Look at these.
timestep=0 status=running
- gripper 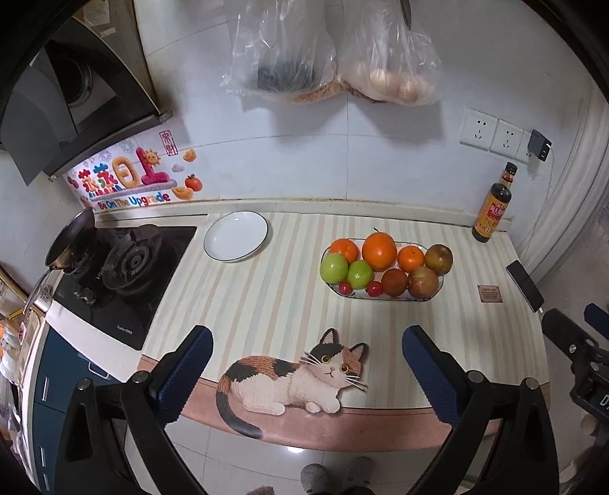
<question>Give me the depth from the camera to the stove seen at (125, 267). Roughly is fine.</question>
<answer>56 centimeters</answer>
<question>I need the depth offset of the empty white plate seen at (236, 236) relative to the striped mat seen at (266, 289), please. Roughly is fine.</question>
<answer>10 centimeters</answer>
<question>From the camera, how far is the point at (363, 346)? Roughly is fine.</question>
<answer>41 centimeters</answer>
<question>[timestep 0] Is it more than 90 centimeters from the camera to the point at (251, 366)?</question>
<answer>no</answer>
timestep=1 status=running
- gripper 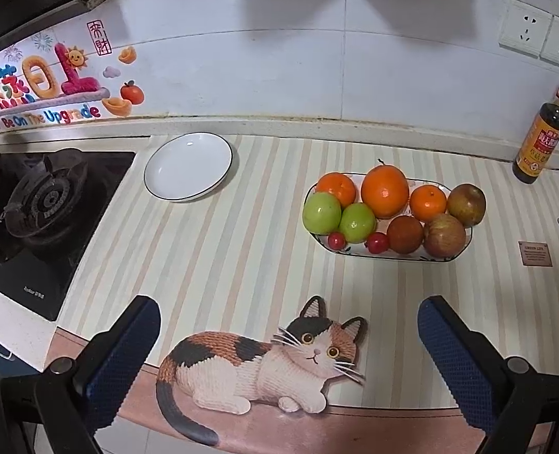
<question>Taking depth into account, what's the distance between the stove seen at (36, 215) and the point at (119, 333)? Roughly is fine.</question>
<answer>66 centimeters</answer>
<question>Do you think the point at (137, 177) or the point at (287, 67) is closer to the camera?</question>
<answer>the point at (287, 67)</answer>
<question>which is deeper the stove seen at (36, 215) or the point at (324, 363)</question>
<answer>the stove seen at (36, 215)</answer>
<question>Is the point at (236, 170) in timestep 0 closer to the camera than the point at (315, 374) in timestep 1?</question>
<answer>no</answer>
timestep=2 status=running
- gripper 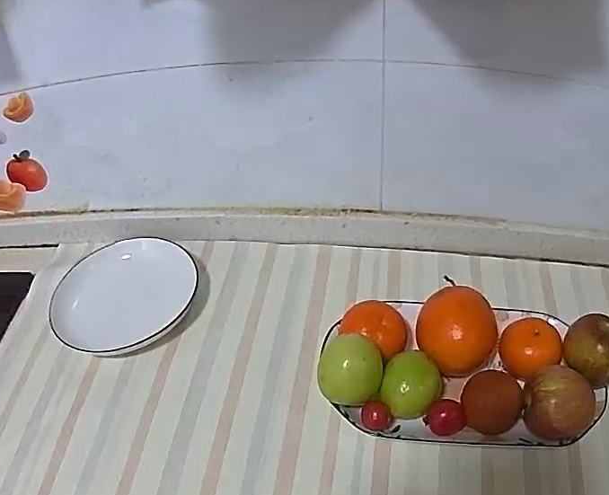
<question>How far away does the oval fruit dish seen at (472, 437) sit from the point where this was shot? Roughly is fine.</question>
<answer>44 centimeters</answer>
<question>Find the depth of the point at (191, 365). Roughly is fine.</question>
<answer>54 centimeters</answer>
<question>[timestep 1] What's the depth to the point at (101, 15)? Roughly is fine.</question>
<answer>43 centimeters</answer>
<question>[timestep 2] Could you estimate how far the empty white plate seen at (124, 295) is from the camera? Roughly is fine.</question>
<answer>61 centimeters</answer>
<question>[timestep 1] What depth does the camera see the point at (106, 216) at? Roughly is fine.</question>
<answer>55 centimeters</answer>
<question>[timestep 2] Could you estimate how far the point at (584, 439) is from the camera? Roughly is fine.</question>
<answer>44 centimeters</answer>
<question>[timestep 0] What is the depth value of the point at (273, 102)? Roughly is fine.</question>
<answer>41 centimeters</answer>
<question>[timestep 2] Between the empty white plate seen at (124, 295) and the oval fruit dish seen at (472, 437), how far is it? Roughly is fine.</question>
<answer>41 centimeters</answer>
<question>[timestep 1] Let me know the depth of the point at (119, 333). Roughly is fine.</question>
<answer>9 centimeters</answer>
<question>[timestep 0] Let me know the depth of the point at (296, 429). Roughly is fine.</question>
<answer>32 centimeters</answer>
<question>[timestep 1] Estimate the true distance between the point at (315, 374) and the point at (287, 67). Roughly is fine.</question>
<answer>48 centimeters</answer>
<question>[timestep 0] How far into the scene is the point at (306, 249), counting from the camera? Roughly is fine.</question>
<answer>56 centimeters</answer>
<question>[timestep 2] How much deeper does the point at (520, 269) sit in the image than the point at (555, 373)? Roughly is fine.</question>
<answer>19 centimeters</answer>
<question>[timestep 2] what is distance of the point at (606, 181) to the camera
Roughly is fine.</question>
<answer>55 centimeters</answer>
